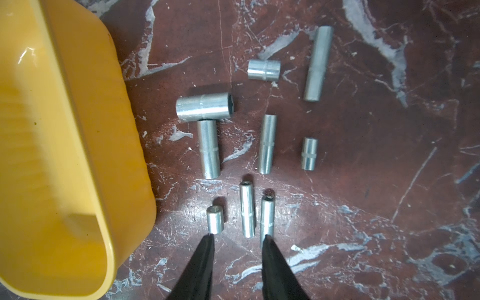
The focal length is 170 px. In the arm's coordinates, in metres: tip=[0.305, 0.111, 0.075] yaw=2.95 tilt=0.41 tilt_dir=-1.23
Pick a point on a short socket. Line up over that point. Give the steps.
Short socket: pixel (215, 209)
Spot straight below the gripper: (250, 200)
Offset right in the picture ≈ -0.035 m
Offset up in the picture ≈ -0.014 m
Picture right, in the arm's axes = (cos(yaw), sin(yaw)) = (cos(2.95), sin(2.95)) = (-0.982, 0.190)
Picture up, in the arm's axes = (-sin(yaw), cos(yaw)) = (-0.190, -0.982)
Move = offset right × picture right + offset up × picture up = -0.035 × (-0.982, 0.190) + (-0.014) × (-0.190, -0.982) = (0.037, 0.007) m
New position = tip + move = (0.305, 0.111) + (0.037, 0.007) = (0.342, 0.118) m
Distance to move = √(0.037² + 0.007²) = 0.038 m
Already lined up (within 0.02 m)? 0.038 ≥ 0.02, so no
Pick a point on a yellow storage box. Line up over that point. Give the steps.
Yellow storage box: pixel (77, 200)
Spot straight below the gripper: (250, 200)
Offset right in the picture ≈ -0.216 m
Offset up in the picture ≈ -0.025 m
Picture right, in the arm's axes = (cos(yaw), sin(yaw)) = (cos(2.95), sin(2.95)) = (-0.982, 0.190)
Picture up, in the arm's axes = (-sin(yaw), cos(yaw)) = (-0.190, -0.982)
Move = offset right × picture right + offset up × picture up = -0.216 × (-0.982, 0.190) + (-0.025) × (-0.190, -0.982) = (0.217, -0.016) m
New position = tip + move = (0.305, 0.111) + (0.217, -0.016) = (0.522, 0.095) m
Distance to move = √(0.217² + (-0.016)²) = 0.218 m
Already lined up (within 0.02 m)? 0.218 ≥ 0.02, so no
